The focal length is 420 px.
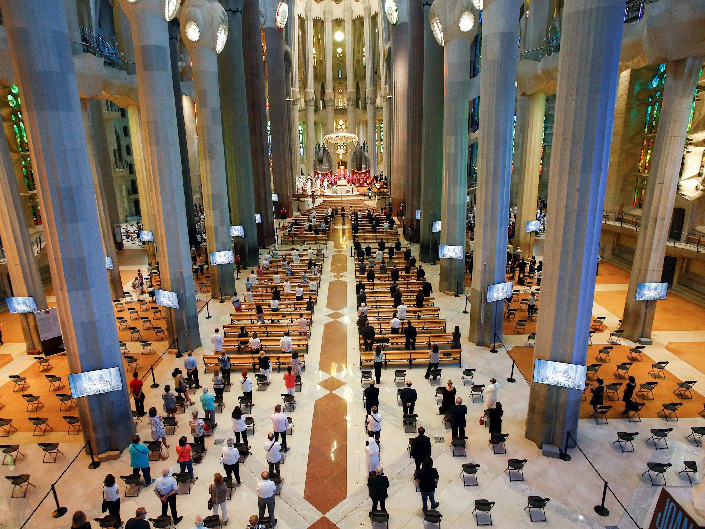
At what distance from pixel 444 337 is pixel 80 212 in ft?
39.0

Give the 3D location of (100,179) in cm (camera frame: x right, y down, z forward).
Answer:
(-1384, -465, 2282)

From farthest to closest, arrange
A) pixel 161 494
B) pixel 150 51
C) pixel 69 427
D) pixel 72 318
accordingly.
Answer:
pixel 150 51 → pixel 69 427 → pixel 72 318 → pixel 161 494

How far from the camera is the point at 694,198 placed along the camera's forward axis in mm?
21299

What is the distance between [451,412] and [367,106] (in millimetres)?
59488

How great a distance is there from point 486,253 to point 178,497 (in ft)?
39.6

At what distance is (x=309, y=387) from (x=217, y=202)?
11.5m

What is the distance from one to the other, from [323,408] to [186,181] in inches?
974

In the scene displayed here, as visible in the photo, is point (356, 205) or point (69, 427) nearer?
point (69, 427)

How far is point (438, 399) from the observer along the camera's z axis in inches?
496

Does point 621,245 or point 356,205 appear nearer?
point 621,245

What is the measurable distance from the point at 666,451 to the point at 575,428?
7.15ft

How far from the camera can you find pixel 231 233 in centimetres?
2440

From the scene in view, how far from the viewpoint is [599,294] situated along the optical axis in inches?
849

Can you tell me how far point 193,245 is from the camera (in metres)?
31.8

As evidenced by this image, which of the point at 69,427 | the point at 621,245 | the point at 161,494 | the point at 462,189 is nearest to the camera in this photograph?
the point at 161,494

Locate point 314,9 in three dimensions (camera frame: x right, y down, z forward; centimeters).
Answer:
(-531, -3553, 5890)

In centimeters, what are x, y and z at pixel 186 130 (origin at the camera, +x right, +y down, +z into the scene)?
(-1564, -1255, 3938)

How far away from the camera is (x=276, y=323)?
17.4m

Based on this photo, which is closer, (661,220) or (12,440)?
(12,440)

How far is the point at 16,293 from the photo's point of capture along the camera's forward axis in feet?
50.7

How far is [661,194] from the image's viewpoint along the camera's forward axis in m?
14.7

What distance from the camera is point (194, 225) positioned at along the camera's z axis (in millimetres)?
31472
